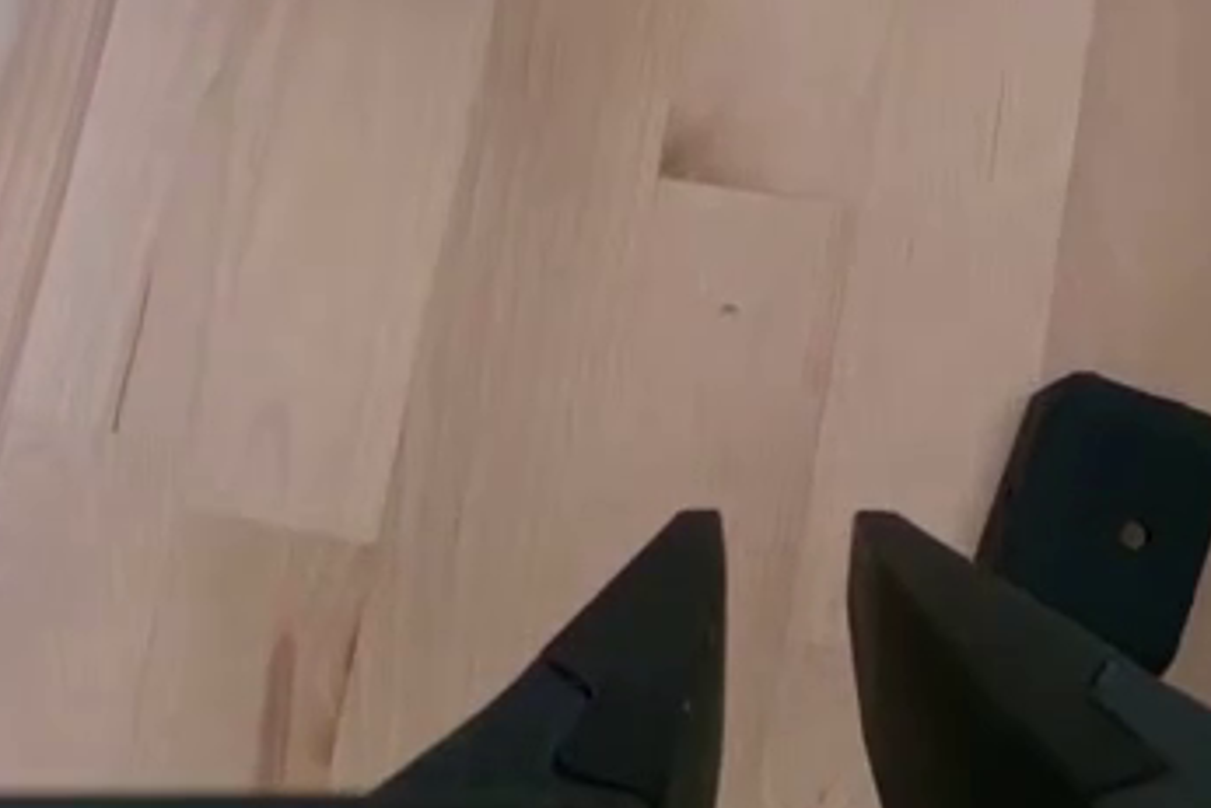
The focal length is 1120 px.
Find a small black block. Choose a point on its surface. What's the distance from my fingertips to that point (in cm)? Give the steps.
Where the fingertips would meet: pixel (793, 582), depth ≈ 10.9 cm
Small black block: pixel (1121, 463), depth ≈ 23.4 cm
Ahead = object depth − fingertip depth = 23.4 − 10.9 = 12.5 cm
Right of the fingertips ≈ 8.1 cm
Down from the fingertips ≈ -0.3 cm
Straight-line distance = √(ahead² + right² + down²) = √(12.5² + 8.1² + (-0.3)²) = 14.9 cm
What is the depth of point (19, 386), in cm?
26.6
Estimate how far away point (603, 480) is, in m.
0.258
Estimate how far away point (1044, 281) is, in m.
0.261
